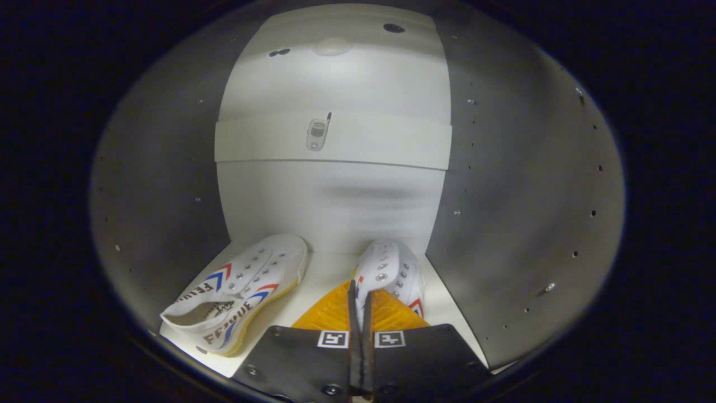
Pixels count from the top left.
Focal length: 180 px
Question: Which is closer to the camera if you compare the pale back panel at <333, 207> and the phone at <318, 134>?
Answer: the phone

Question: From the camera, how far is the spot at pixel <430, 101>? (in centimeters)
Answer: 19.6 centimeters

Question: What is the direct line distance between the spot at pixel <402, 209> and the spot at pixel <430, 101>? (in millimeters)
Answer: 181 millimeters

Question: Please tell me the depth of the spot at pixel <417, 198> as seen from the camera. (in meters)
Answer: 0.246 meters

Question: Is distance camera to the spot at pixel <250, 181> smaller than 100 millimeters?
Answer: no

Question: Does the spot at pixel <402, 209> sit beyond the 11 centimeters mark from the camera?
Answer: yes

